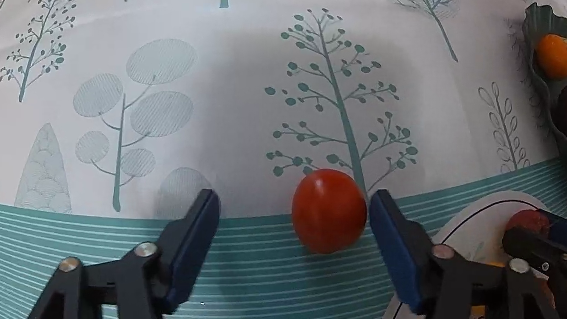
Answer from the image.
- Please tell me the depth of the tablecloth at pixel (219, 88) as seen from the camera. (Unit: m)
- 0.152 m
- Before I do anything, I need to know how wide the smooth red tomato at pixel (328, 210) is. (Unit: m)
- 0.032 m
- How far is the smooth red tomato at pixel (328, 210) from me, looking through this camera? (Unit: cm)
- 10.9 cm
